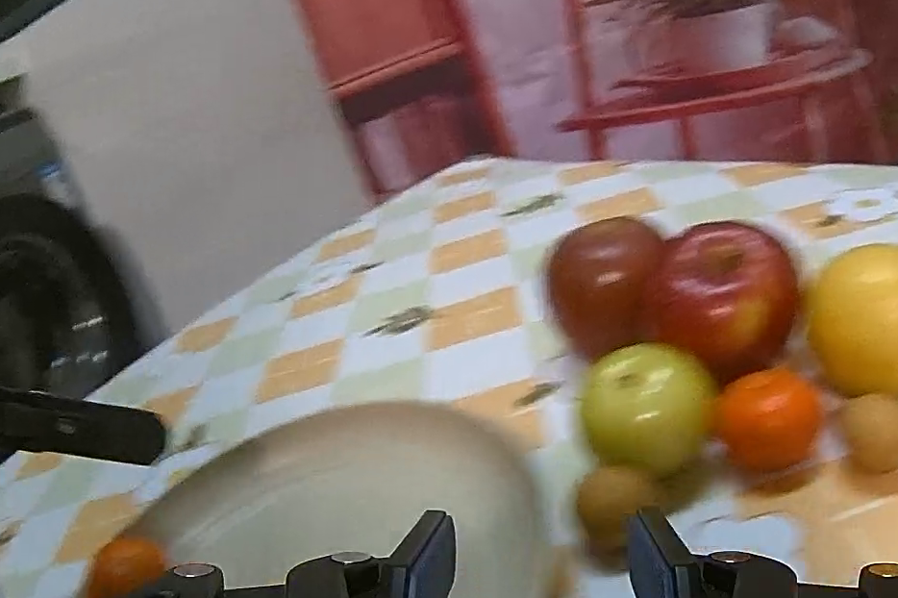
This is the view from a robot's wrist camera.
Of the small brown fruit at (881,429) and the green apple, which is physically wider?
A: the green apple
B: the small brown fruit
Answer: A
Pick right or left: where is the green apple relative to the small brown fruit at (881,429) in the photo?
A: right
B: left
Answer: B
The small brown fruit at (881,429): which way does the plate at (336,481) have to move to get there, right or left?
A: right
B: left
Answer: A
